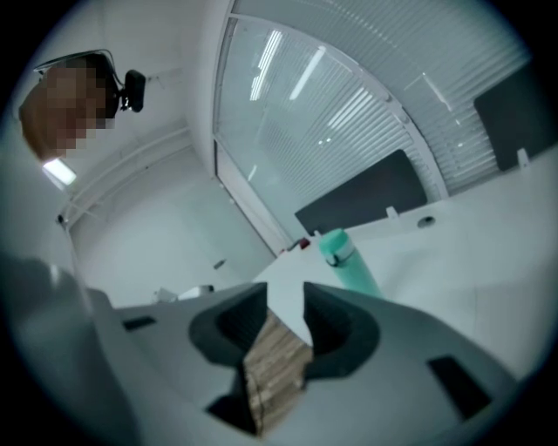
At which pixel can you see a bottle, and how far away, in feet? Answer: (x=350, y=265), 0.7 ft
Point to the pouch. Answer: I don't see any pouch in this image.
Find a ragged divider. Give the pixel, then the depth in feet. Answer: This image doesn't seem to have a ragged divider in it.
